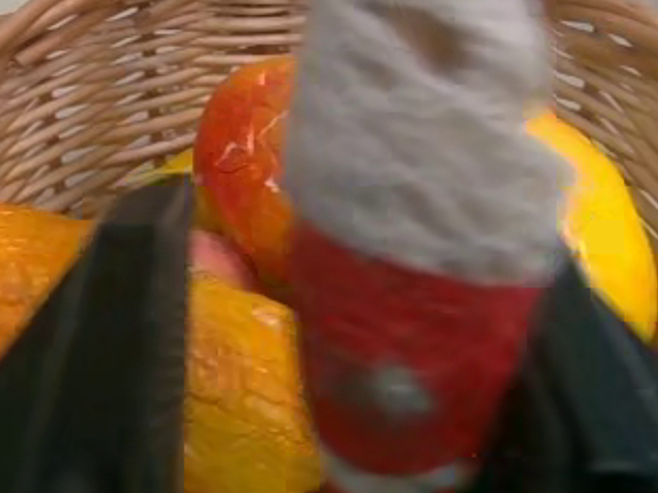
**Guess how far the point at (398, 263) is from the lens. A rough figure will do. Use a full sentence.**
The point at (398, 263) has a depth from the camera of 6 centimetres.

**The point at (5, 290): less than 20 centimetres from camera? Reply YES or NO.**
YES

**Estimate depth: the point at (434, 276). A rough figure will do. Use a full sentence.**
The camera's distance to the point at (434, 276) comes out to 6 centimetres.

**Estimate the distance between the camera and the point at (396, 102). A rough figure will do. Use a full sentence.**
The range from the camera to the point at (396, 102) is 6 centimetres.

